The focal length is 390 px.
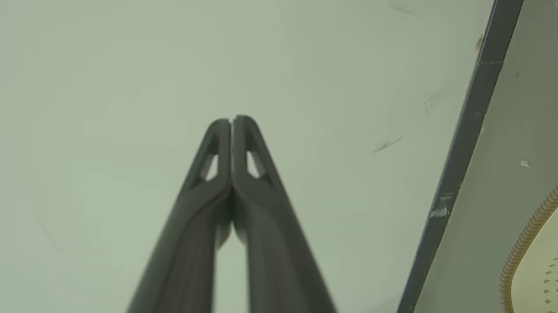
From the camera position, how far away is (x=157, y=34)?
502mm

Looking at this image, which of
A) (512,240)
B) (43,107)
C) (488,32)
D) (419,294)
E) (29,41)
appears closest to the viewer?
(29,41)

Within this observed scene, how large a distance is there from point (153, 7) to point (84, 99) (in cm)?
17.5

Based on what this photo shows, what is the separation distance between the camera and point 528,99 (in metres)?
0.637

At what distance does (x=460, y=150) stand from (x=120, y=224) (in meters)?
0.638

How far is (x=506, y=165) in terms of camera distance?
71.0cm

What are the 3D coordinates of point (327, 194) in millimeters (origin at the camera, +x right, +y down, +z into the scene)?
(91, 71, 793)

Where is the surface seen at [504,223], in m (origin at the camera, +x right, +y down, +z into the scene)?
(0.375, 0.110, 0.740)

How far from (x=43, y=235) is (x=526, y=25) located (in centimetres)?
85.9

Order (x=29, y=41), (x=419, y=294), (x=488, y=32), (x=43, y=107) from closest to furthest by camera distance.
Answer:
(x=29, y=41)
(x=43, y=107)
(x=488, y=32)
(x=419, y=294)

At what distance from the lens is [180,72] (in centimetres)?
54.9

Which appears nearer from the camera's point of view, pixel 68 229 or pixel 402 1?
pixel 402 1

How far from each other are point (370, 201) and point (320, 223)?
108 mm

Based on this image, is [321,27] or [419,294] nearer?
[321,27]

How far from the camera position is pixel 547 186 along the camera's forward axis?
2.083ft

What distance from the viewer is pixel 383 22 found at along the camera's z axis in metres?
0.574

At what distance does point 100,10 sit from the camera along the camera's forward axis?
462 mm

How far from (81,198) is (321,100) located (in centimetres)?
44.0

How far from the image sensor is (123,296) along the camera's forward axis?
84.4 cm

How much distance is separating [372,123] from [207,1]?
351 millimetres

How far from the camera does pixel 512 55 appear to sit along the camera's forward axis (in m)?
0.646

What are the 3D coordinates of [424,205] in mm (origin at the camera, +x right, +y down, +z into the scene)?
(292, 95, 871)

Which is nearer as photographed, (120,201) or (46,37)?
(46,37)
